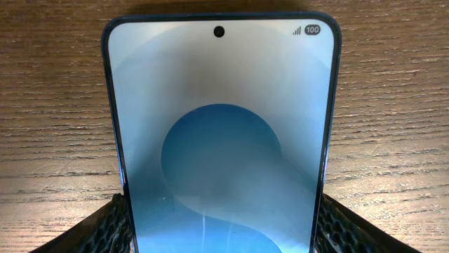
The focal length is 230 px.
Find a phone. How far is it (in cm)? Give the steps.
Location: (222, 78)
Edges: (115, 135), (330, 131)
Size in the image = sqrt((330 - 115)^2 + (135 - 131)^2) = 215 px
Real size ≈ 7.1 cm
Depth = focal length * real size / size in the image = 230 * 7.1 / 215 = 7.6 cm
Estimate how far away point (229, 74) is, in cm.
6.9
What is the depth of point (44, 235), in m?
0.102
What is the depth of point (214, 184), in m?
0.081
